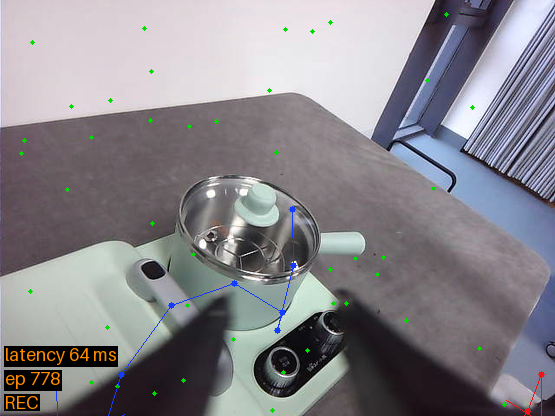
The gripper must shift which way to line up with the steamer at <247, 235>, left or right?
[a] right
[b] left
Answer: [b]
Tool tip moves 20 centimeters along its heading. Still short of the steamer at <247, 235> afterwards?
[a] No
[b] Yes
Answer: [b]
